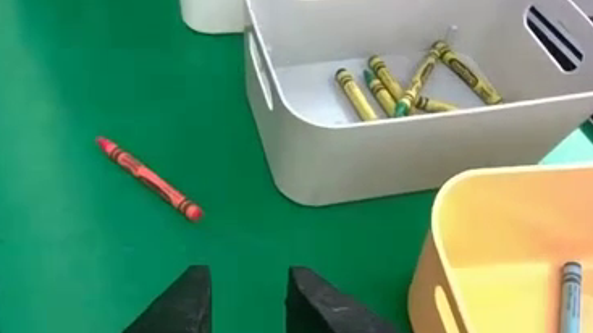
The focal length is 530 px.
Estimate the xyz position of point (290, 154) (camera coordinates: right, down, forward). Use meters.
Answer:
(-0.005, -0.006, 0.296)

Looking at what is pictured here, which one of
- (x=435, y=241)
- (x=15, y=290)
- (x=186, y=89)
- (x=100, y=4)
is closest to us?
(x=435, y=241)

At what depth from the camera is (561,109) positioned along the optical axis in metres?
0.303

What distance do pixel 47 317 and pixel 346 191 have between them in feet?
0.603

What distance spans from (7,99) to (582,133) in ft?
1.325

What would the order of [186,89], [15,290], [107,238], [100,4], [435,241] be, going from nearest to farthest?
[435,241]
[15,290]
[107,238]
[186,89]
[100,4]

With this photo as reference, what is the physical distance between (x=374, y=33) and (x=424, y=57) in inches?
1.92

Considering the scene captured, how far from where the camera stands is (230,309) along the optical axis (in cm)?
28.0

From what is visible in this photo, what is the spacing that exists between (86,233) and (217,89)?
5.75 inches

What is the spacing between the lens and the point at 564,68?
36.3 centimetres

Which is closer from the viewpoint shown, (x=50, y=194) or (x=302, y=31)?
(x=50, y=194)

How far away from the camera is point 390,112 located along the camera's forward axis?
0.377 meters

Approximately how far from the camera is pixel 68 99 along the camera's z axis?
1.177 feet

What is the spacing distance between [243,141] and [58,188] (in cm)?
12.4

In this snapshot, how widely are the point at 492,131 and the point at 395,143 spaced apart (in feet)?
0.185

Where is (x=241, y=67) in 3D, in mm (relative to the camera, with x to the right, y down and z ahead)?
(-43, -75, 402)

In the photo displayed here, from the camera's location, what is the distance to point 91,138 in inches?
13.36

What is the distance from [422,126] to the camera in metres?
0.278

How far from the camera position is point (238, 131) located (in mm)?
362

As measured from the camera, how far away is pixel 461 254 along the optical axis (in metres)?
0.301

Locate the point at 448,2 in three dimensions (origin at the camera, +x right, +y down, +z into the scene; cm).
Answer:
(10.5, -11.5, 40.4)

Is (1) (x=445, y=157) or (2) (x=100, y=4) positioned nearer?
(1) (x=445, y=157)

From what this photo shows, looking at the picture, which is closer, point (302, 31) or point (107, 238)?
point (107, 238)
